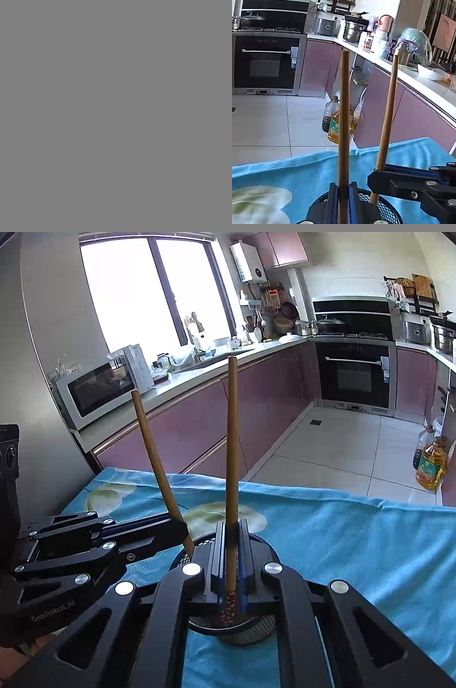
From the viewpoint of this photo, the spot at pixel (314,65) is 2.3 m away.
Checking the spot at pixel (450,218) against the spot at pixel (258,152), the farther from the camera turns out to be the spot at pixel (258,152).
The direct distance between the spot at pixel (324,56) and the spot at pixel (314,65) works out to 0.2 m.
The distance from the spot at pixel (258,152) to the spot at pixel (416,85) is 1.2 m.
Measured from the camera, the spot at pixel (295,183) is 0.3 m away.
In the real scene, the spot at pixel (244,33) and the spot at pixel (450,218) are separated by 2.3 m, point to point.
